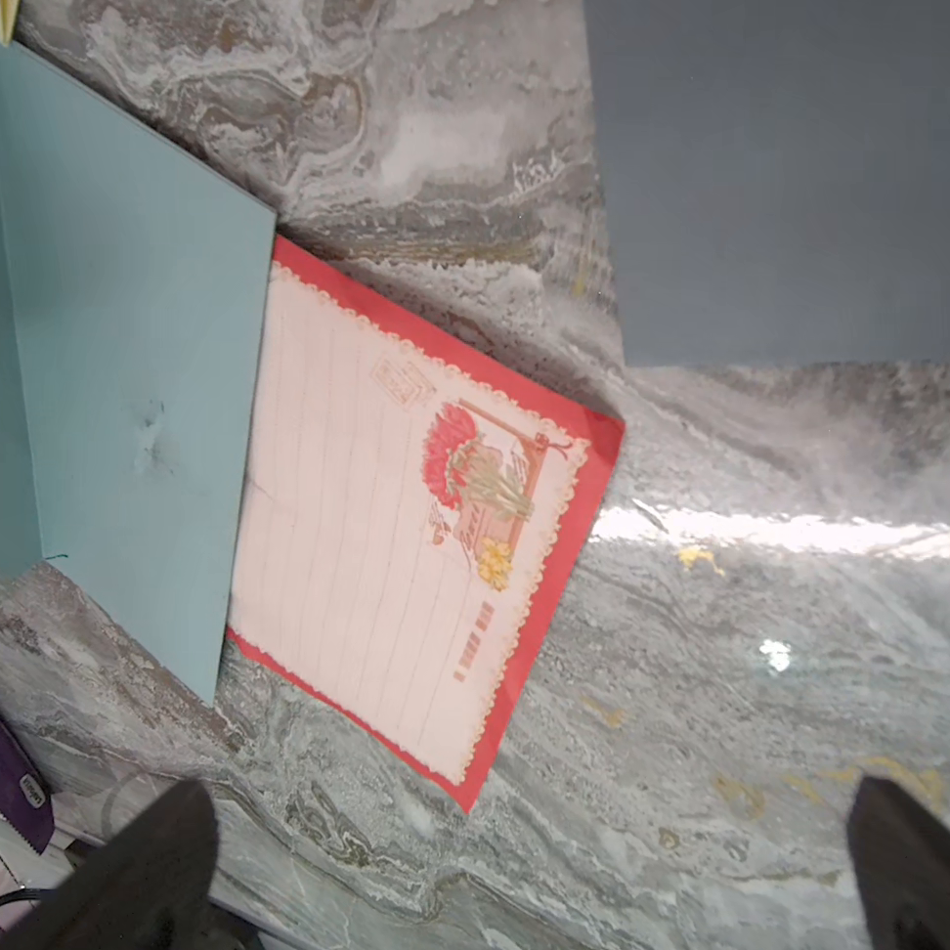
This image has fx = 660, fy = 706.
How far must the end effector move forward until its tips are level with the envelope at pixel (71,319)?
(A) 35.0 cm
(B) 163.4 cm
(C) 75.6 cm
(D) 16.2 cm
D

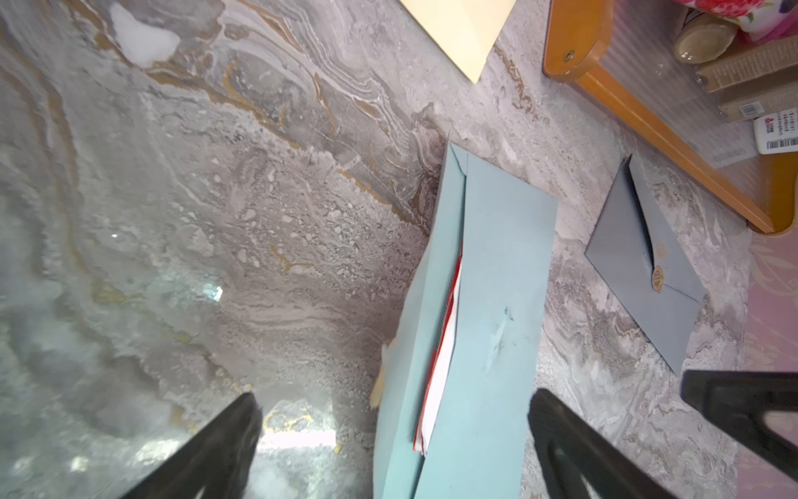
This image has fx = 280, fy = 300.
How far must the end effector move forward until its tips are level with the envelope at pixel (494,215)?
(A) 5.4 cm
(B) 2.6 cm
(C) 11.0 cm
C

